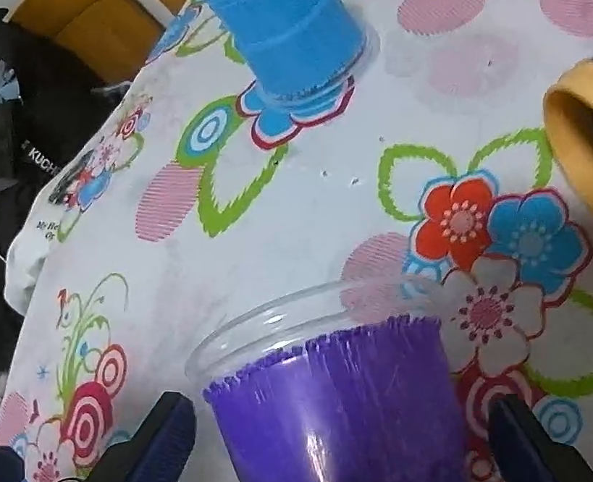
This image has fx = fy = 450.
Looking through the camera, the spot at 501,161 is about 164 millimeters away.
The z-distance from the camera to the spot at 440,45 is 211 millimeters.
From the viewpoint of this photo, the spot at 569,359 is 119 millimeters away.
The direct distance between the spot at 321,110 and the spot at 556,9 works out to 142 millimeters.
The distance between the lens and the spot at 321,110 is 232 millimeters.
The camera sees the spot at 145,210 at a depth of 278 millimeters.
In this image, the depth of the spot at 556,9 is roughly 184 millimeters.
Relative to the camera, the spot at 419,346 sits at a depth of 93 millimeters.
